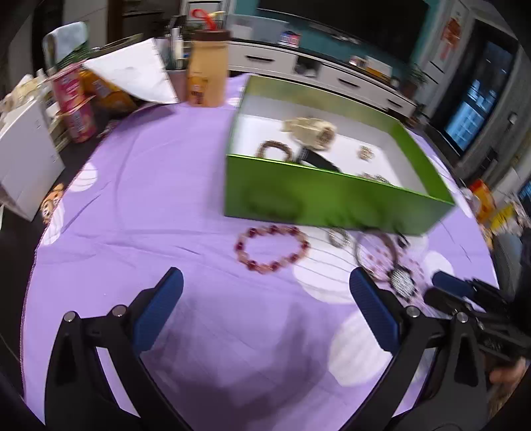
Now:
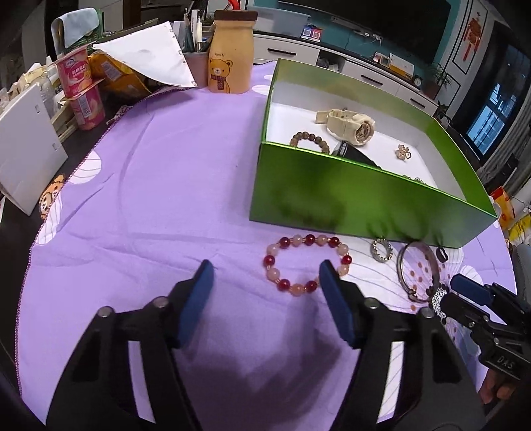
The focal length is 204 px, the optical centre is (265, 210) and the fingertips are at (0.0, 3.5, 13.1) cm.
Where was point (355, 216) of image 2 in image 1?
[314, 211]
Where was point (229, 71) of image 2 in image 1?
[206, 87]
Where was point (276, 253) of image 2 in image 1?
[245, 240]
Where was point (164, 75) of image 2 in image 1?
[148, 92]
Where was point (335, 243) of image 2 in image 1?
[295, 232]
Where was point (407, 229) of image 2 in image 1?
[365, 219]
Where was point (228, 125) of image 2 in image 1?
[205, 137]
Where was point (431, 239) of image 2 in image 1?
[391, 227]
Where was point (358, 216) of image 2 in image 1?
[317, 210]
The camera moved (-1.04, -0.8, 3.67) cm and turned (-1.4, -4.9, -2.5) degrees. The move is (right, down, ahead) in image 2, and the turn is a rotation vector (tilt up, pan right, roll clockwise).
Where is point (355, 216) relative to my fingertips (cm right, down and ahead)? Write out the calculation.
Match in image 1: (314, 211)
Lens distortion: too large to triangulate
Estimated depth ≈ 13.7 cm
Right of the camera ≈ 6.5 cm
Down from the camera ≈ 0.5 cm
From the fingertips = (right, down, depth) - fingertips = (6.5, 0.5, 13.7) - (0.0, 3.5, 13.1) = (6.5, -3.0, 0.6) cm
Would the fingertips close on that exact spot? no
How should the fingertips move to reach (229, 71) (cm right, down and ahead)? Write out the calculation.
Match in image 1: (206, 87)
Lens distortion: too large to triangulate
Estimated depth ≈ 24.3 cm
Right of the camera ≈ -5.3 cm
Down from the camera ≈ -20.1 cm
From the fingertips = (right, down, depth) - fingertips = (-5.3, -20.1, 24.3) - (0.0, 3.5, 13.1) = (-5.3, -23.6, 11.2) cm
Would the fingertips close on that exact spot? no
